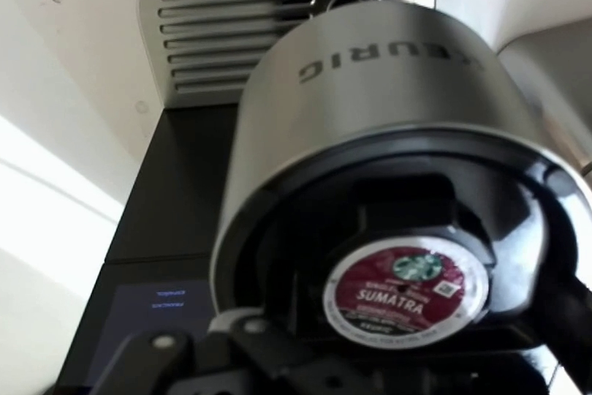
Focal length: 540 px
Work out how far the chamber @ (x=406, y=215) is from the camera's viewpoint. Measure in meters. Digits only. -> 0.148
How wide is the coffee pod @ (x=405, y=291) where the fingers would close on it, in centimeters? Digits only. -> 5.0
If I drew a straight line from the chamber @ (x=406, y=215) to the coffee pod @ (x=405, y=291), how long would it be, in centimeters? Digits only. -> 3.1
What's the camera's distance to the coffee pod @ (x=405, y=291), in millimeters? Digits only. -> 168
